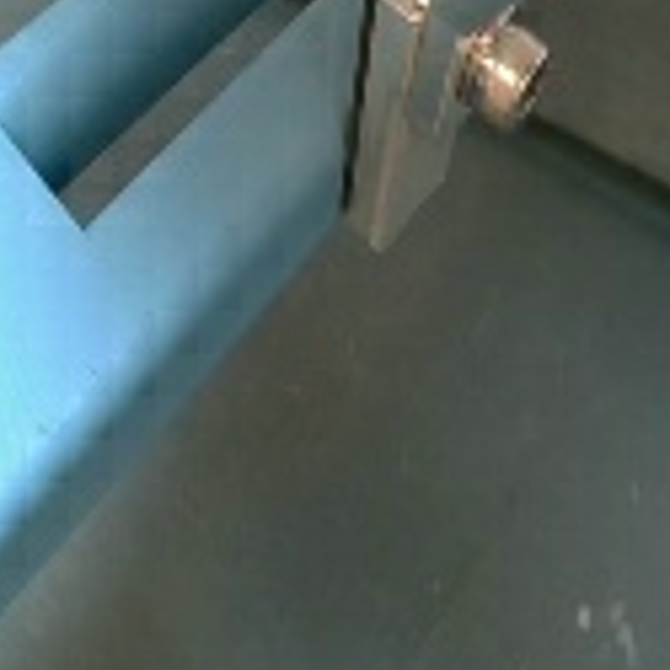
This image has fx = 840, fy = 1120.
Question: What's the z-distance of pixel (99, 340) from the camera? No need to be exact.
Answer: approx. 11 centimetres

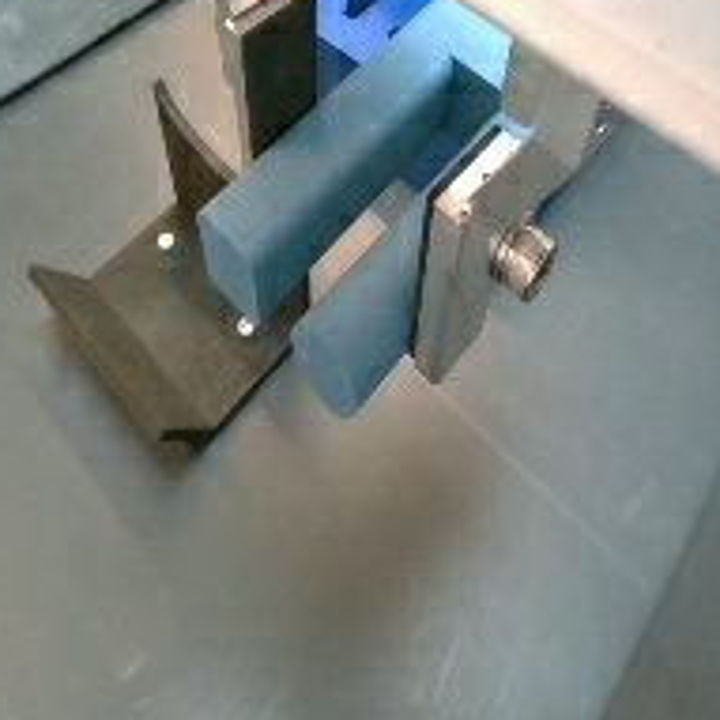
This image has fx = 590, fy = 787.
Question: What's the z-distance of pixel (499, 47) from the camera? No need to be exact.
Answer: approx. 16 centimetres

